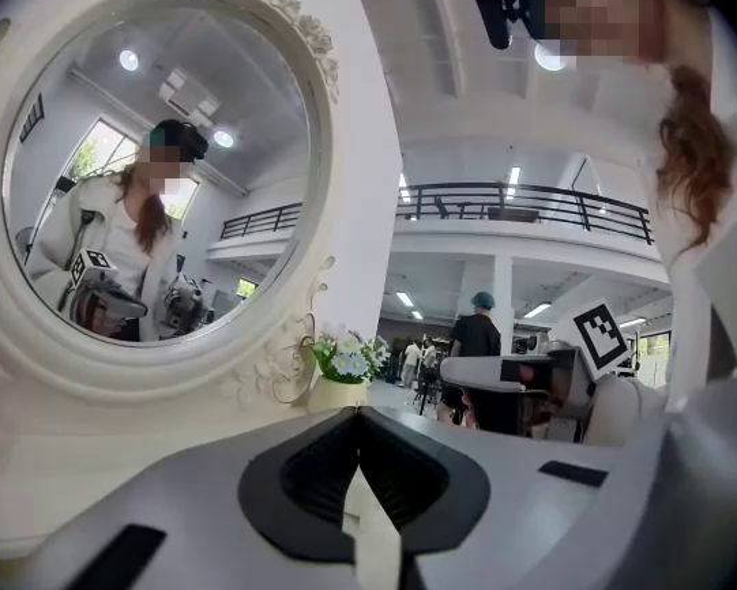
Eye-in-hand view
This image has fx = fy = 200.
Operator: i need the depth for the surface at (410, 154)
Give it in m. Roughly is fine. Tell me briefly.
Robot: Its depth is about 3.4 m.
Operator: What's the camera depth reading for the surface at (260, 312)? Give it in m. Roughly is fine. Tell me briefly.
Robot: About 0.3 m from the camera.
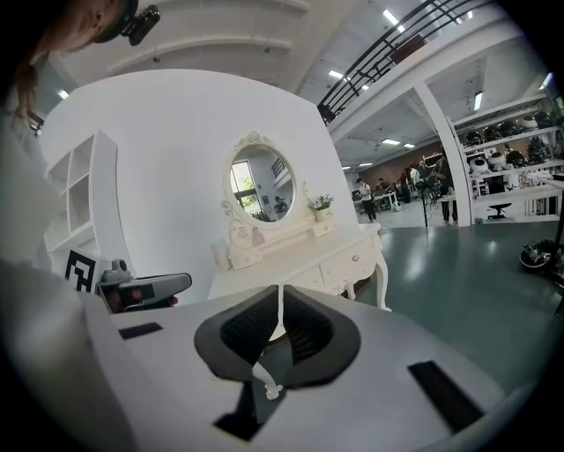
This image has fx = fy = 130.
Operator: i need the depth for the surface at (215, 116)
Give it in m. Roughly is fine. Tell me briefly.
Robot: Its depth is about 0.7 m.
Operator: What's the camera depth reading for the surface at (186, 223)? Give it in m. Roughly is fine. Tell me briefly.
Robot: About 0.6 m from the camera.
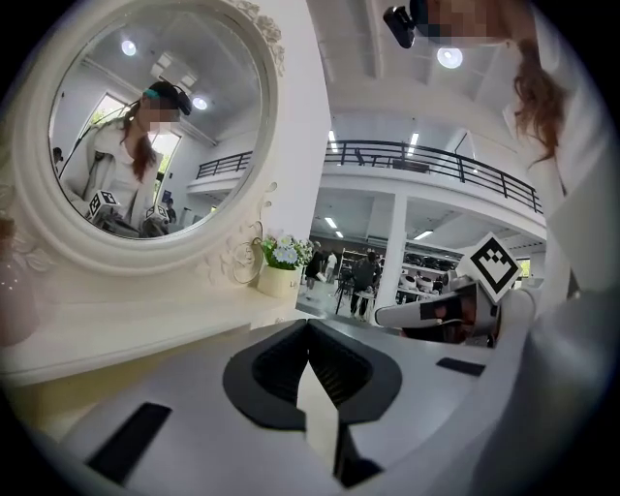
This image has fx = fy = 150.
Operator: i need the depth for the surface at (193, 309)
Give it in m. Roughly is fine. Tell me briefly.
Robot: Its depth is about 0.2 m.
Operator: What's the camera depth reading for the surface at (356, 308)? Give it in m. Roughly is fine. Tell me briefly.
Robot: About 2.7 m from the camera.
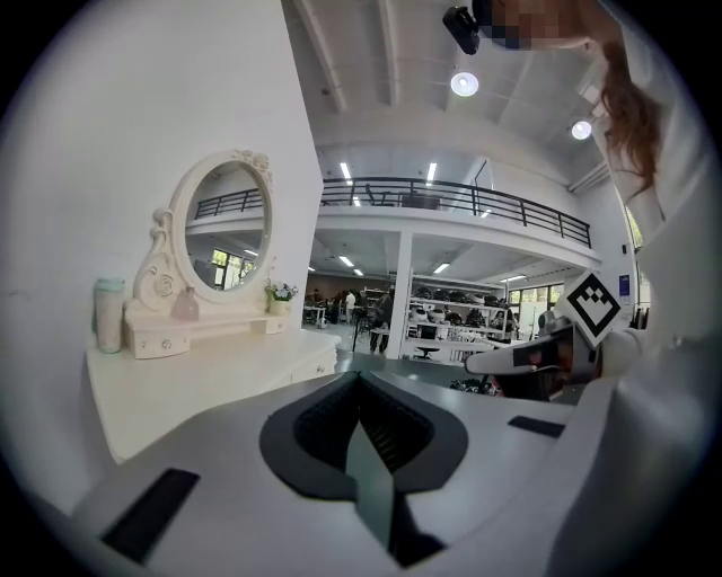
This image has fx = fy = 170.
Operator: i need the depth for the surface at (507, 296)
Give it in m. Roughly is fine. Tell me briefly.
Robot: Its depth is about 2.4 m.
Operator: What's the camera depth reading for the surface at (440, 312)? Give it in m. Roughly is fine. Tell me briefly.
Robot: About 2.7 m from the camera.
